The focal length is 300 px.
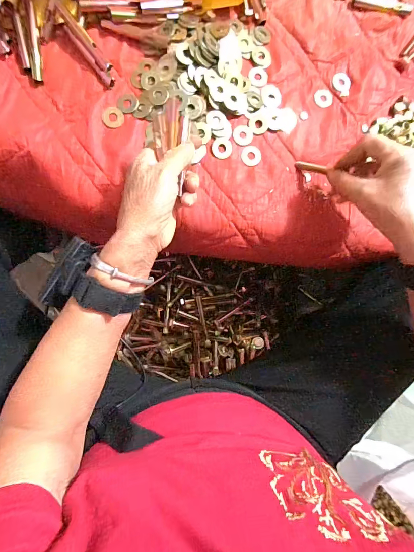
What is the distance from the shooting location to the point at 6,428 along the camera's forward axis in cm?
24.6

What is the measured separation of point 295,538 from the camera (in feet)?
0.646

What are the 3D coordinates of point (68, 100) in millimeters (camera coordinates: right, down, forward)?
(-162, -205, 350)

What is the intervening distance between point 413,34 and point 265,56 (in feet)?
0.748

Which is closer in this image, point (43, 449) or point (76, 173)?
point (43, 449)

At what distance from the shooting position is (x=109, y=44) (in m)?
0.357

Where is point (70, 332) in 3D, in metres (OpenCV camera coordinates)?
(-0.120, 0.050, 0.263)

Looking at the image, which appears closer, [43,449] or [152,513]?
[152,513]

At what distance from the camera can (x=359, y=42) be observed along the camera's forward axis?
0.410 metres

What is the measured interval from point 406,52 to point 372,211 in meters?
0.306

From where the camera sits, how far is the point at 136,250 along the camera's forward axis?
266 millimetres

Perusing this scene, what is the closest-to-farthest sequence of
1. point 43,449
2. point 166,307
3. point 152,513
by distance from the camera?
point 152,513 < point 43,449 < point 166,307

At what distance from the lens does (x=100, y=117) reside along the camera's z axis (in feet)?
1.155

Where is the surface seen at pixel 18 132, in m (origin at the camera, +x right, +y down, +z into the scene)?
(-0.207, -0.158, 0.330)

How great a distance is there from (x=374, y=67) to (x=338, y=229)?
22.5cm

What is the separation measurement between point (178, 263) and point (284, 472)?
42.7cm

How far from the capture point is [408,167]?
285mm

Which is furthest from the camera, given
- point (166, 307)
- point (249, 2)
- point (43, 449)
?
point (166, 307)

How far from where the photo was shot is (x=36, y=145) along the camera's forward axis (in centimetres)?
33.3

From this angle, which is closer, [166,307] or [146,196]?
[146,196]

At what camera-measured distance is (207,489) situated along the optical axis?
0.750 ft

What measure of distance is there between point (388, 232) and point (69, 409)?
13.50 inches

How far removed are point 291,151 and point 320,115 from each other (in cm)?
6.3
